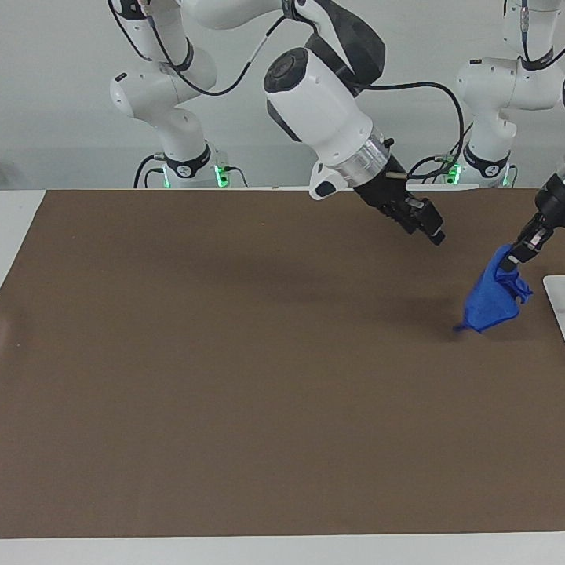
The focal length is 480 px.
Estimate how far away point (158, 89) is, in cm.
107.5
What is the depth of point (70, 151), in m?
1.855
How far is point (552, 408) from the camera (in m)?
0.911
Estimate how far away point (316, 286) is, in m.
1.071
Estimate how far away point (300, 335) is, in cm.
99.6
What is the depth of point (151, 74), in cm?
106.6
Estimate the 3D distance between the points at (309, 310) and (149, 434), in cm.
38.8
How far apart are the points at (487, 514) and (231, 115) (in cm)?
153.0
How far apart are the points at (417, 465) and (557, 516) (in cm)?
23.9
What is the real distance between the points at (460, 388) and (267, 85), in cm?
65.3
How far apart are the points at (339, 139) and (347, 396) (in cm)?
50.7
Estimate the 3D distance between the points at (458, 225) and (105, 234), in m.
0.851
